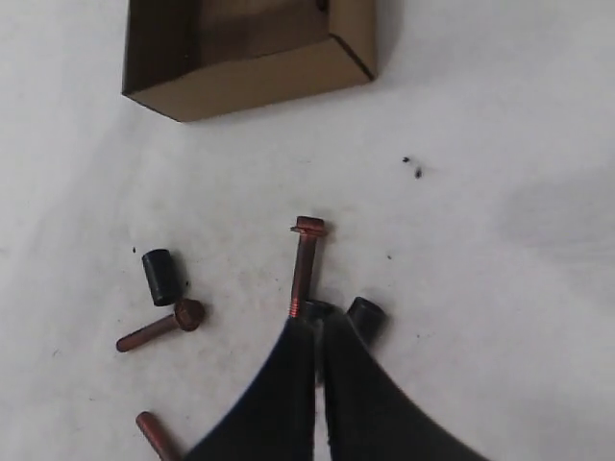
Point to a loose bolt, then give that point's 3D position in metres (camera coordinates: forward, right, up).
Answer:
(307, 264), at (0.243, -0.003, -0.028)

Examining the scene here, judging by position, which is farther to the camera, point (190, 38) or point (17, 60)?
point (17, 60)

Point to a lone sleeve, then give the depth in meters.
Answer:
[161,277], 0.273 meters

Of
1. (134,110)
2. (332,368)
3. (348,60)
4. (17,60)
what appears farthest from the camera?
(17,60)

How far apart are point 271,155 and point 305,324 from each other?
0.172 meters

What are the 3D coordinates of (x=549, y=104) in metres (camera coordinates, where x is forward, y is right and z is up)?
(0.208, 0.104, 0.047)

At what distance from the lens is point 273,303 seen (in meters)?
0.255

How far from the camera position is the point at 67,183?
0.345 meters

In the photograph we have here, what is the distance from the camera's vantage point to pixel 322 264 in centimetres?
24.5

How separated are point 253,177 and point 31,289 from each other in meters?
0.197

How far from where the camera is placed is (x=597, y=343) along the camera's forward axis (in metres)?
0.187

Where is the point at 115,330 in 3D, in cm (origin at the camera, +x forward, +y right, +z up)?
(30.1, -12.5, -7.7)

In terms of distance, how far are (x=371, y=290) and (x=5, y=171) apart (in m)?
0.322

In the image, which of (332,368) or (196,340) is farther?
(196,340)

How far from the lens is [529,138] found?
0.688 feet

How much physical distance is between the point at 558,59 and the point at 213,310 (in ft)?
0.708

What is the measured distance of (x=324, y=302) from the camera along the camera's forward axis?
239 millimetres

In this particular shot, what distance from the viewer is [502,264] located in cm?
20.7

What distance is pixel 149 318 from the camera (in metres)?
0.291
